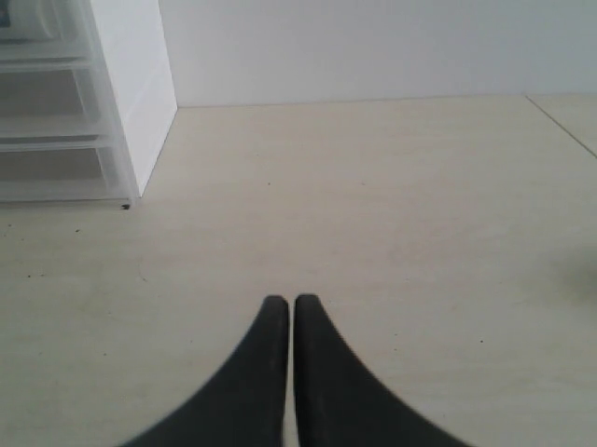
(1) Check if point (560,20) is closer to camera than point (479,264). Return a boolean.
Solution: false
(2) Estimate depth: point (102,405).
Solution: around 11.5in
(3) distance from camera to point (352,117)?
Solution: around 24.8in
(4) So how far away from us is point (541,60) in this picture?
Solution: around 25.3in
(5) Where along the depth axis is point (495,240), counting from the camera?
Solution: around 16.2in
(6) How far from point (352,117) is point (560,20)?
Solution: around 11.8in
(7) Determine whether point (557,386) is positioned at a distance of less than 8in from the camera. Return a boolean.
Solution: false
